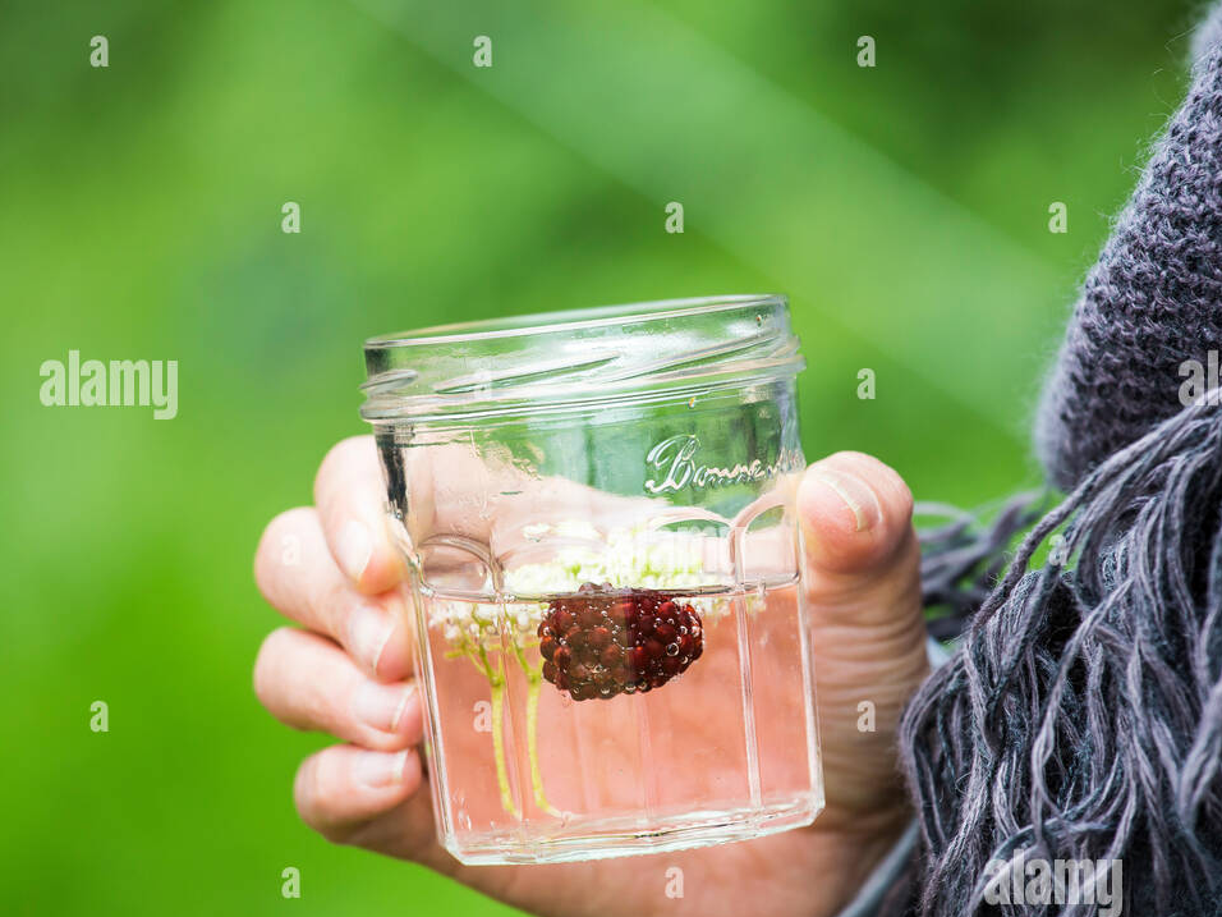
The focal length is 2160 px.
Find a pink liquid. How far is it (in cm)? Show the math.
Location: (621, 739)
Edge pixels: (428, 748), (811, 725)
Size in pixels = sqrt((811 - 428)**2 + (748 - 725)**2) = 384 px
Physical size ~ 7.1 cm
Depth = focal length * physical size / size in pixels = 2160 * 7.1 / 384 = 39.9 cm
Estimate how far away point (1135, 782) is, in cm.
36.6
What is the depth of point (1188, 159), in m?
0.38
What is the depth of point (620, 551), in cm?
39.3
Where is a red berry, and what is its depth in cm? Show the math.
Location: (616, 641)
Edge pixels: (538, 649), (703, 632)
Size in pixels = sqrt((703 - 538)**2 + (649 - 632)**2) = 166 px
Physical size ~ 3.0 cm
Depth = focal length * physical size / size in pixels = 2160 * 3.0 / 166 = 39.0 cm
